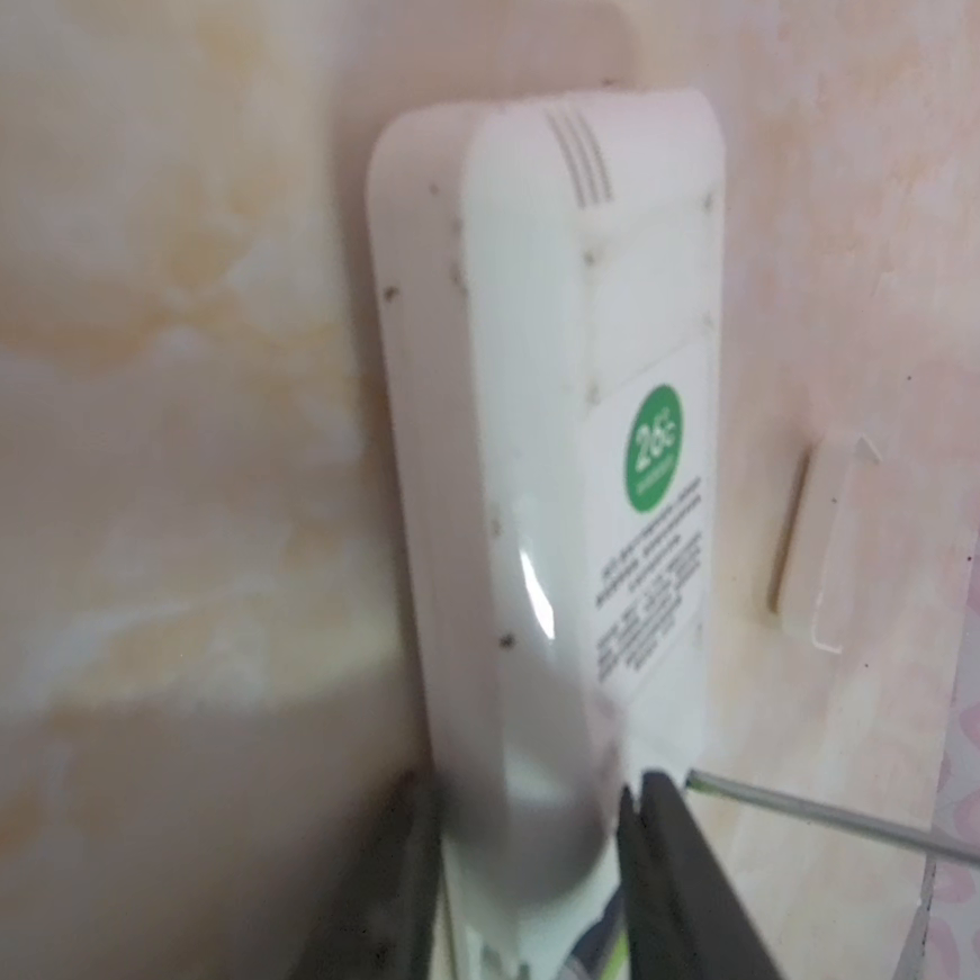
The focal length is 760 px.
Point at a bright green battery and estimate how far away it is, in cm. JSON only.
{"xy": [590, 979], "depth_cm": 10.5}
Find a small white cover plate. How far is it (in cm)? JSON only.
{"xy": [824, 540], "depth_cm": 19.6}
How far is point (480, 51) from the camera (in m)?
0.089
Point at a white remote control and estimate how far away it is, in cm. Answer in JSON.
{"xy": [531, 411], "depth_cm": 7.4}
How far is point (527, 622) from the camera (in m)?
0.081
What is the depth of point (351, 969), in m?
0.064
